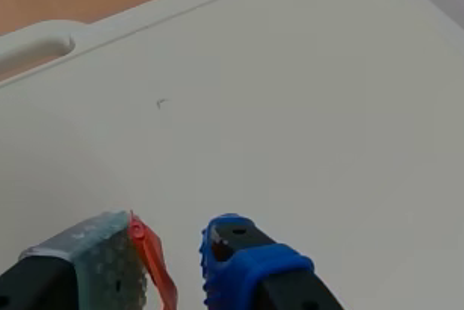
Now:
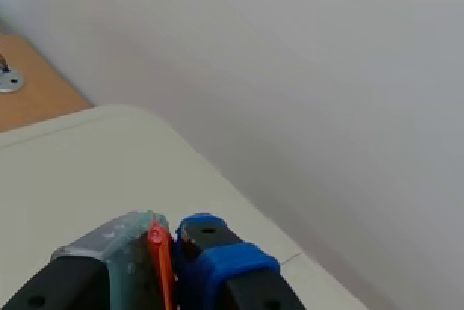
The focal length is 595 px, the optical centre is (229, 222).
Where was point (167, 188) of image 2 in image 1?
[405, 89]
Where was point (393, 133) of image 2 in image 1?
out of view
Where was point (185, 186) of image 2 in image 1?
[434, 85]
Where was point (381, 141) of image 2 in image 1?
out of view
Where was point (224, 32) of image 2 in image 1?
out of view
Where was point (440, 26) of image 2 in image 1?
out of view
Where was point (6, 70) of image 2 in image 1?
out of view
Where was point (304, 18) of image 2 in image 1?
out of view
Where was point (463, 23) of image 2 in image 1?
out of view
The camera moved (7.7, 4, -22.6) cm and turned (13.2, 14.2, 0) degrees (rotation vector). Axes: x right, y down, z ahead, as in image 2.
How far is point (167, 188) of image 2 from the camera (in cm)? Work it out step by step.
In image 1: (405, 89)
Lens distortion: small
Corrected for the turn = (405, 89) rotated by (-13.2, -14.2, 0) degrees = (250, 231)
Parallax in x = 250 − 167 = 83 px
Pixels from centre = 250 − 229 = 21 px
Depth = (focal length × move right − pixels from centre × move ahead) ÷ parallax = (595 × 7.7 − 21 × (-22.6)) ÷ 83 = (4581.5 − (-474.6)) ÷ 83 = 5056.1 ÷ 83 = 60.9 cm
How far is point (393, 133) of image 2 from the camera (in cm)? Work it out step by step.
In image 1: out of view, so can't triangulate
Estimated depth ≈ 64.1 cm
